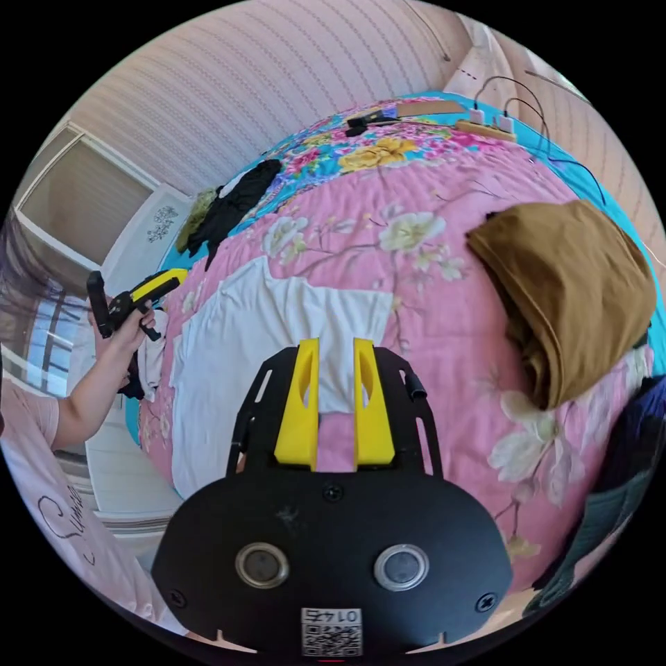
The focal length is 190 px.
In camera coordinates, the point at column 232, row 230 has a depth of 585mm.
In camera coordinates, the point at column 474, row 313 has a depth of 194mm.
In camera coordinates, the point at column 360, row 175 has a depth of 369mm.
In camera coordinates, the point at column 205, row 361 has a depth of 425mm.
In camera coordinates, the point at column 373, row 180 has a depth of 340mm.
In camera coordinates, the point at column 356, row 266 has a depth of 280mm.
